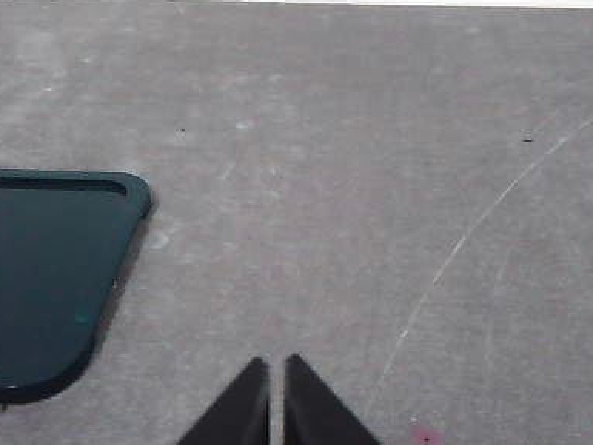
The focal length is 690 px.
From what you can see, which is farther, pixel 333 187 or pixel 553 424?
pixel 333 187

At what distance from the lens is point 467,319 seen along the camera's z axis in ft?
1.017

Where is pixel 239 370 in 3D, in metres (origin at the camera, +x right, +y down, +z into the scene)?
(-0.023, 0.060, 0.281)

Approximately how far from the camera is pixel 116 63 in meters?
0.550

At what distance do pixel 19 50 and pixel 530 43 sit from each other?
434 millimetres

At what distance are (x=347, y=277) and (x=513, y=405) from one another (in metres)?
0.095

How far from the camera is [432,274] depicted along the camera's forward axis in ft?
1.102

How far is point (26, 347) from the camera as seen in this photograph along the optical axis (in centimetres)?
28.2

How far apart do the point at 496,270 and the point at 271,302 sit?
4.39 inches

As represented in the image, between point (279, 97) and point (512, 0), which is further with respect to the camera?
point (512, 0)

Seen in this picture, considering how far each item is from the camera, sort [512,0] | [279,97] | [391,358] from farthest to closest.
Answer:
1. [512,0]
2. [279,97]
3. [391,358]

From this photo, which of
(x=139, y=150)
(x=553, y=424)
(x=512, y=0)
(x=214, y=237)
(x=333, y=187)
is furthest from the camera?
(x=512, y=0)

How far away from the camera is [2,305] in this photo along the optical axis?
303mm

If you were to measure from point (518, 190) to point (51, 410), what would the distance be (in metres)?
0.276

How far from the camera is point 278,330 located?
301 millimetres

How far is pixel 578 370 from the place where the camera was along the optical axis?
0.940 ft

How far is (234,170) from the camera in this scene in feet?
1.362

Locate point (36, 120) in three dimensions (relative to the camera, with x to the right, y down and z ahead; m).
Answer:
(-0.175, -0.069, 0.462)

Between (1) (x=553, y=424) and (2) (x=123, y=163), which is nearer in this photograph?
(1) (x=553, y=424)

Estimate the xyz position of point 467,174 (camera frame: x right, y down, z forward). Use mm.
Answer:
(102, -28, 417)

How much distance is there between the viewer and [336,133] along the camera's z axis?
458 mm

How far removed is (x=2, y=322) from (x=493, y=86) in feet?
1.272
